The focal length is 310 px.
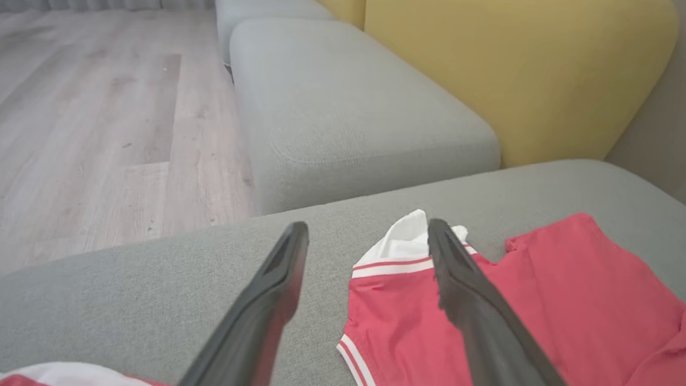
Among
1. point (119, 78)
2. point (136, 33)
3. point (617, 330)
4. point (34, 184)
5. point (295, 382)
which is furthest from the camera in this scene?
point (136, 33)

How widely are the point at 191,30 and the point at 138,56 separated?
0.69m

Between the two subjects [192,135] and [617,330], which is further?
[192,135]

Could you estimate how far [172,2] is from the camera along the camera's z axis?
3033mm

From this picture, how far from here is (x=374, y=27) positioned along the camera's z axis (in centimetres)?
139.4

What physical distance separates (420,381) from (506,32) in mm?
809

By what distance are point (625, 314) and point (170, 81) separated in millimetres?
1973

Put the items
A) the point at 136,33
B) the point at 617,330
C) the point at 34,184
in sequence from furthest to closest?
the point at 136,33, the point at 34,184, the point at 617,330

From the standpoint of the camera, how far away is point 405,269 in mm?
317

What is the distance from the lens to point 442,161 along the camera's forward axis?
26.34 inches

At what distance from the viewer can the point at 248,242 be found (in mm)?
382

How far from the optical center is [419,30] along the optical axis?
3.512 feet

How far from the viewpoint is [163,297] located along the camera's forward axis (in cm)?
31.6

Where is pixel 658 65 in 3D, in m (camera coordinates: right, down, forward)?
(0.704, -0.288, 0.620)

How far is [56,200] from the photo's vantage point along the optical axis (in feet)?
3.12

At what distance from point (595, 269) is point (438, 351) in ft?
0.80

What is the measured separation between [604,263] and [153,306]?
0.52 m

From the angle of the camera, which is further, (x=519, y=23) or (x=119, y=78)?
(x=119, y=78)

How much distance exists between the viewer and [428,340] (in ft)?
0.89

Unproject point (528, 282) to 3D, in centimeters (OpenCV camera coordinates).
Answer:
(18.7, 9.0, 29.5)

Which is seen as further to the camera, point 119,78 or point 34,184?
point 119,78

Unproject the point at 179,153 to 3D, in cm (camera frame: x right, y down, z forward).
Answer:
(-59.7, -14.4, 117.9)

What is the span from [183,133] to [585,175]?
1335mm
